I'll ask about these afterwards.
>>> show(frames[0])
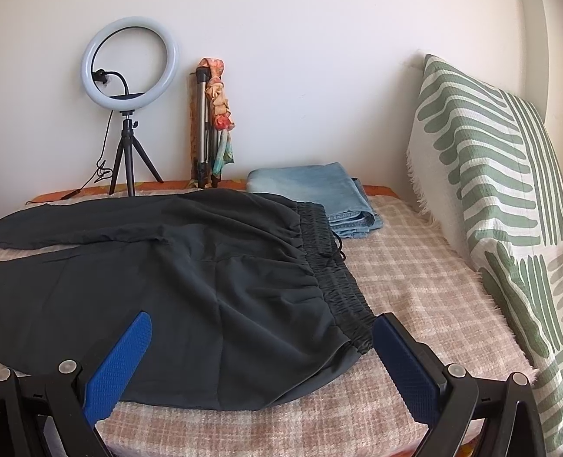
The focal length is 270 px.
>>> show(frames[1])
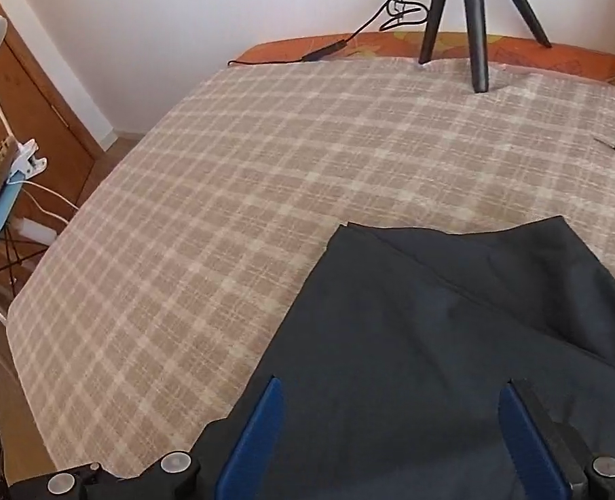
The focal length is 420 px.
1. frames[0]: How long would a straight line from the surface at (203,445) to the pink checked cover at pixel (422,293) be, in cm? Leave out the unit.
37.2
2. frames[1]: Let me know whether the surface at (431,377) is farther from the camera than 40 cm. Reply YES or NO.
NO
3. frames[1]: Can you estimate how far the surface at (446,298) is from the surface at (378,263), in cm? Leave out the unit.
5.2
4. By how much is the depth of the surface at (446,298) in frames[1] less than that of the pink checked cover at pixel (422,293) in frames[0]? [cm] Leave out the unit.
15.2
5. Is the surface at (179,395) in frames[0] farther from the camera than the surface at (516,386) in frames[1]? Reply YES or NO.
YES
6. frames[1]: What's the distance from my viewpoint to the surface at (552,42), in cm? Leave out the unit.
38.6
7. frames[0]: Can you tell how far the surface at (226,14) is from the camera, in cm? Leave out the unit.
48.6
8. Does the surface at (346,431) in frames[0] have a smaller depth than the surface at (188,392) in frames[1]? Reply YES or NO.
YES
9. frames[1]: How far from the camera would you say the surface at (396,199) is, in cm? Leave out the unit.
31.3
